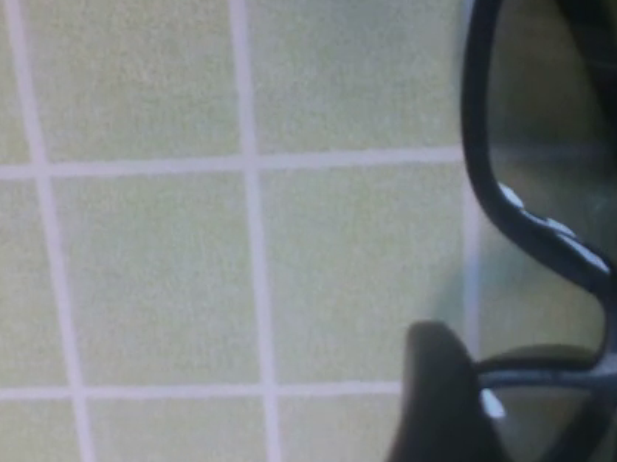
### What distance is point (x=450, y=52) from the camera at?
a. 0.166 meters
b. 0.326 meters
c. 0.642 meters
a

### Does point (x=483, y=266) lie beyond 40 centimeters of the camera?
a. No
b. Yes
a

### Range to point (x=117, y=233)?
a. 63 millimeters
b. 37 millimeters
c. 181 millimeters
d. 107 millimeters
c

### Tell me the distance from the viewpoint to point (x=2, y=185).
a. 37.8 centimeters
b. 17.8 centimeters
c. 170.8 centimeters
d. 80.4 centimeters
b

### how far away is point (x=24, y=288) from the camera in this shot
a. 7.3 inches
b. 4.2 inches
a

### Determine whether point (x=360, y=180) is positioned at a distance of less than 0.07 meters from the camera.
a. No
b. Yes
a

